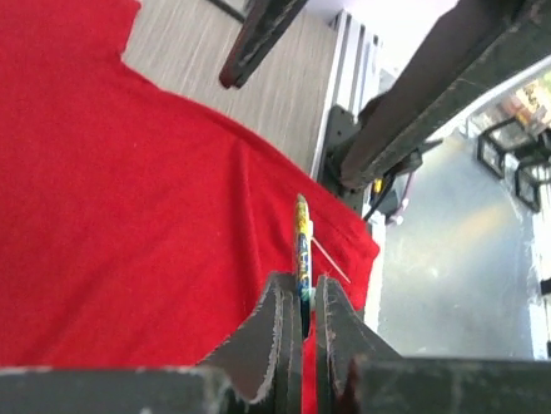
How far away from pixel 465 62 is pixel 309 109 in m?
0.553

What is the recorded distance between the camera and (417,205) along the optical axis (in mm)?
712

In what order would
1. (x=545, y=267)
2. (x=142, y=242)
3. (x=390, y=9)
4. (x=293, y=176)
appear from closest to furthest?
(x=142, y=242), (x=293, y=176), (x=390, y=9), (x=545, y=267)

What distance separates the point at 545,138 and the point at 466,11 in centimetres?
93.6

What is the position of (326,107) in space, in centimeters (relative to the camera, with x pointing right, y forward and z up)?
(7.1, 67.9, 13.7)

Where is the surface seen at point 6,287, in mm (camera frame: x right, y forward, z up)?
(-198, 377, -60)

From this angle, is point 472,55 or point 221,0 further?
point 221,0

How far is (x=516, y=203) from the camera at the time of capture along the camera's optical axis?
35.13 inches

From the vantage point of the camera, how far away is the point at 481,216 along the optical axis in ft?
2.628

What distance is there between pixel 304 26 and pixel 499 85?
651 mm

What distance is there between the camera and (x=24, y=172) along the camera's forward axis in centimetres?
41.7

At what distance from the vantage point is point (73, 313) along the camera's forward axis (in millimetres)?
394

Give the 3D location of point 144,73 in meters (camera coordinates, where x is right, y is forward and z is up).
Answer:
(-0.135, 0.527, 0.138)

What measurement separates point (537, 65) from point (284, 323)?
86 millimetres

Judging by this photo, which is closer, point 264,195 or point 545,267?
point 264,195

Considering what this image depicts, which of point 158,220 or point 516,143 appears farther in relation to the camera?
point 516,143

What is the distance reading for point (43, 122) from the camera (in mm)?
442

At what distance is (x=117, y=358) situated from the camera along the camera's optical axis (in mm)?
398

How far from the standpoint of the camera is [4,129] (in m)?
0.421

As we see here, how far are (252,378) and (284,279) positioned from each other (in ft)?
0.208

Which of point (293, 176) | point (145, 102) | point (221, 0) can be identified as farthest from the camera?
point (221, 0)

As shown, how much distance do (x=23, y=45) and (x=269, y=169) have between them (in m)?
0.263

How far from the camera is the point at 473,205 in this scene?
802 mm
